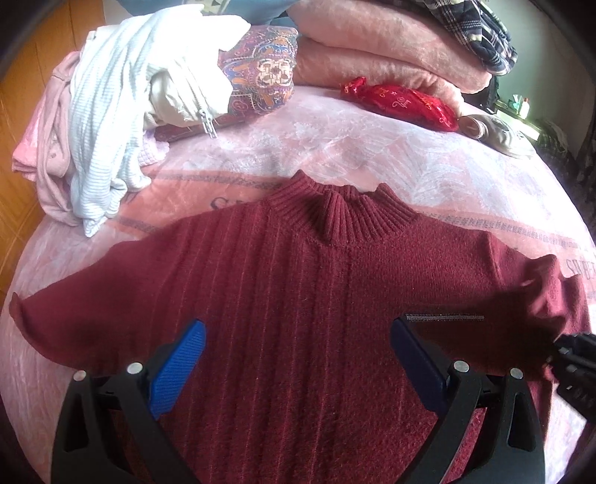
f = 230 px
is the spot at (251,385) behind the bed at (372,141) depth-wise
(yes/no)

no

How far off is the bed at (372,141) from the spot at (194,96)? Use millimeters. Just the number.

296

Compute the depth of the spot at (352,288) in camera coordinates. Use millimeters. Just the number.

185

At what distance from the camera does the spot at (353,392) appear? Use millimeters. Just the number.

139

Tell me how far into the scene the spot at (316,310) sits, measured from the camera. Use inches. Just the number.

6.9

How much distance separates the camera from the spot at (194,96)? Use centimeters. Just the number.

24.4

